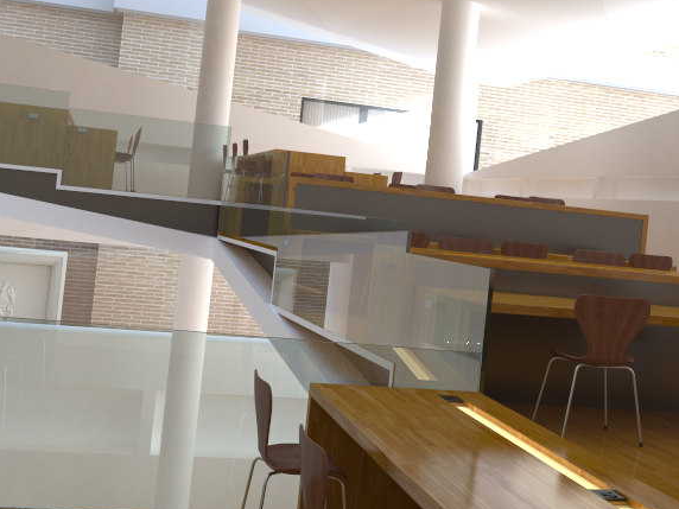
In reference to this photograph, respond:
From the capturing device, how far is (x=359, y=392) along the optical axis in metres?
4.36

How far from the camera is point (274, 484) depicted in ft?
15.0

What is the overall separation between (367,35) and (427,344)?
10391 mm

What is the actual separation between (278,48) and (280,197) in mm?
7591

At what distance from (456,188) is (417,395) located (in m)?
7.41

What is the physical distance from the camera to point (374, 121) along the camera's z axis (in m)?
15.9

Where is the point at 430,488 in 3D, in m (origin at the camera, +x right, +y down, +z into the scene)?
(0.25, 0.64, 2.92)

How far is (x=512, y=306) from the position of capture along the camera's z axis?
5.02 metres

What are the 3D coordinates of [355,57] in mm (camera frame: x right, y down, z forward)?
(243, -2988, 15828)

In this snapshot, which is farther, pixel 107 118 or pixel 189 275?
pixel 189 275

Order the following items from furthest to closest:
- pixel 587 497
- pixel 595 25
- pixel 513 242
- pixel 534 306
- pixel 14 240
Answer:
pixel 14 240, pixel 595 25, pixel 513 242, pixel 534 306, pixel 587 497

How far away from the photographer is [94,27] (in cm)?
1499

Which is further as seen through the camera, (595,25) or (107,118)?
(595,25)

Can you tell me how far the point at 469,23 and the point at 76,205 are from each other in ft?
15.3

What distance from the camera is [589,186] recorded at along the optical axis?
40.8ft

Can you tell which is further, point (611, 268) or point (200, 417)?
point (611, 268)

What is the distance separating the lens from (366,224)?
6.36 meters

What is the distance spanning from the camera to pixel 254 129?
50.3 feet

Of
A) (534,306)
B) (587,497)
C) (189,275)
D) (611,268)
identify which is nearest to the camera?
(587,497)

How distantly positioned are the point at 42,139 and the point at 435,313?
635 centimetres

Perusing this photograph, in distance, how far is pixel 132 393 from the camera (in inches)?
175

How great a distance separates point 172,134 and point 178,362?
6.50m

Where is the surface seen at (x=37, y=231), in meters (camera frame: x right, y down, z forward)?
(-4.16, -0.32, 14.78)
